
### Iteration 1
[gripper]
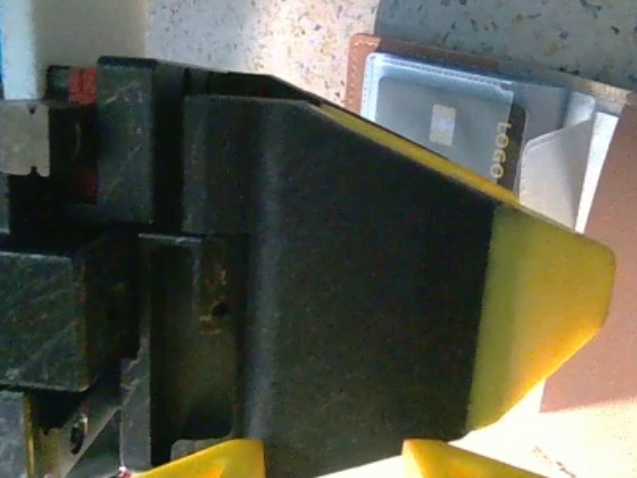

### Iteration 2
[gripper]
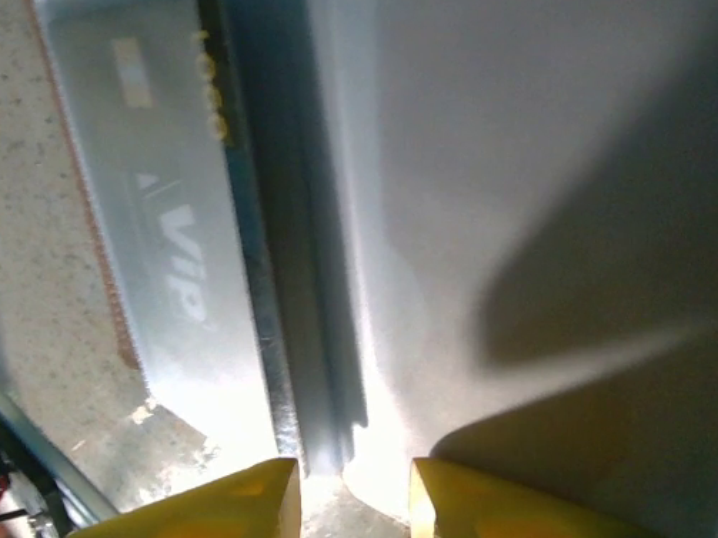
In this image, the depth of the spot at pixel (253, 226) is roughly 8.8 cm.
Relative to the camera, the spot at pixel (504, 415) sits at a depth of 8.5 cm.
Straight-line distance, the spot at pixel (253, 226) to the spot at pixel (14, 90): 11.9 cm.
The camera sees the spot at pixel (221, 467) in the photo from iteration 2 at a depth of 16.8 cm.
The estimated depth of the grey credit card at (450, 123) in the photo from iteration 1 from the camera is 17.6 cm.
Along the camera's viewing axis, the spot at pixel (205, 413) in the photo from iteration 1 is 9.6 cm out.
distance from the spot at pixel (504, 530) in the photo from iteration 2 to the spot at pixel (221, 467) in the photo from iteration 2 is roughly 11.8 cm
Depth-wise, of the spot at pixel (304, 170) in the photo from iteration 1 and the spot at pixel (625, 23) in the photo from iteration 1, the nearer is the spot at pixel (304, 170) in the photo from iteration 1.
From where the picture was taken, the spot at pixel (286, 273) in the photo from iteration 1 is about 8.7 cm away.
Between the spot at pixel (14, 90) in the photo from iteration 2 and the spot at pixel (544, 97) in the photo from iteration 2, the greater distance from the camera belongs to the spot at pixel (14, 90) in the photo from iteration 2.
